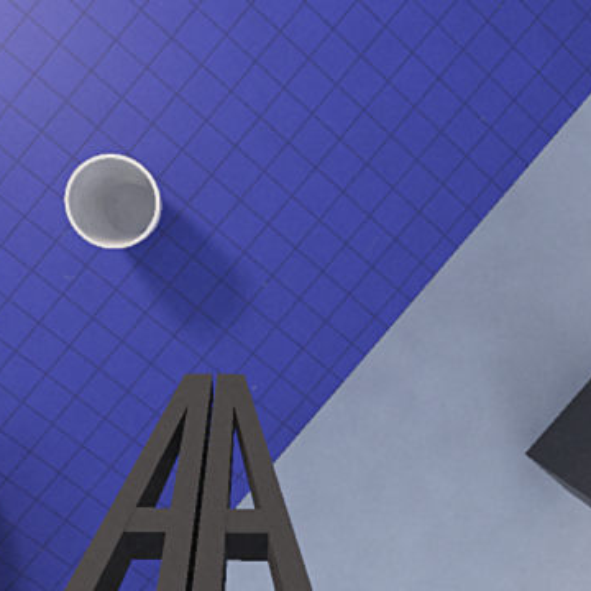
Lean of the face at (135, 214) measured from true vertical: 90 degrees
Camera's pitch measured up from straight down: 11 degrees
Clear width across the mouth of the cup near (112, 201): 5.6 cm
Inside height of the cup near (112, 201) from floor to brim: 6.7 cm
